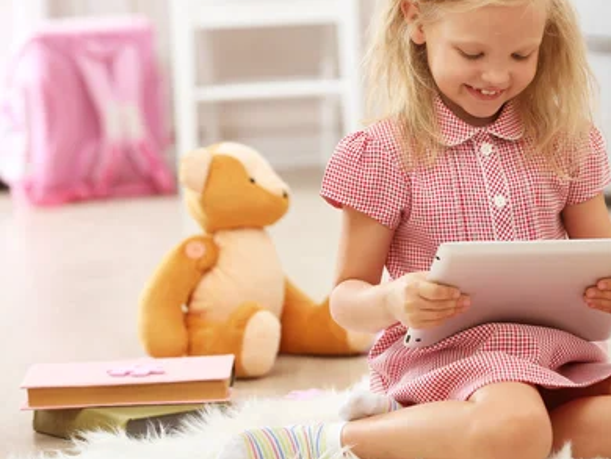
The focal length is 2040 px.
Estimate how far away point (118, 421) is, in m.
2.30
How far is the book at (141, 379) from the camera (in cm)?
233.6
